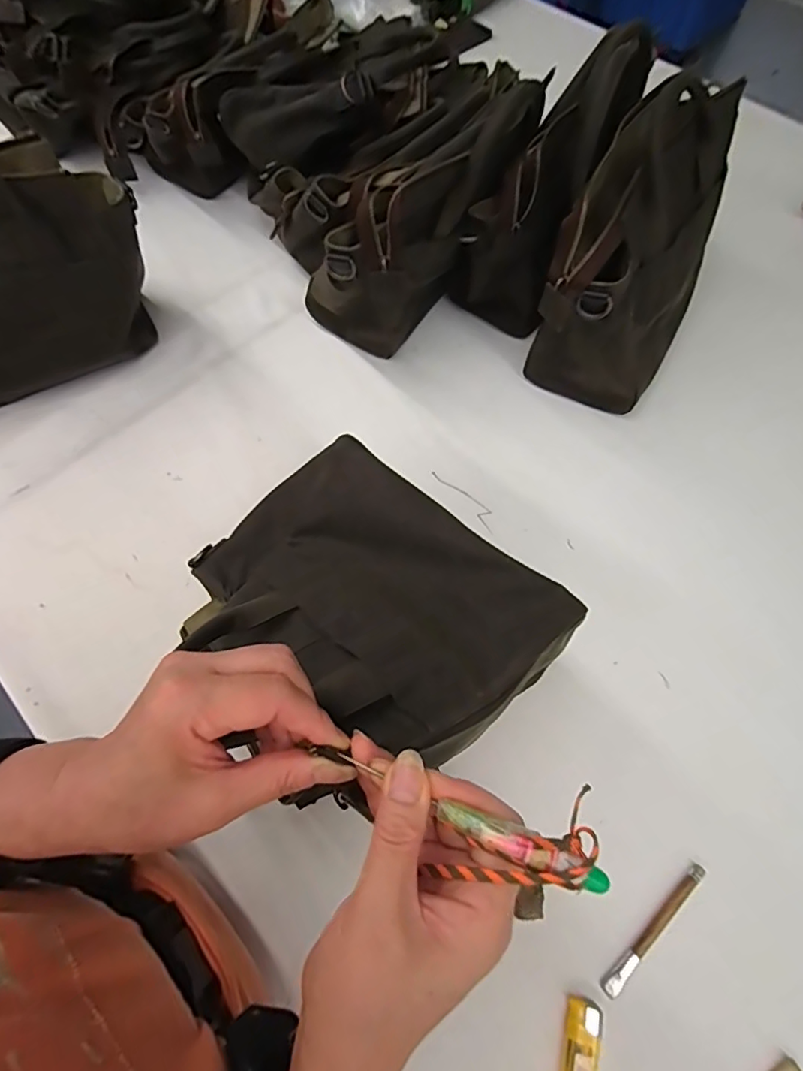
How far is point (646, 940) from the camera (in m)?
0.372
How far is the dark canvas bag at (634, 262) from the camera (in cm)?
51.6
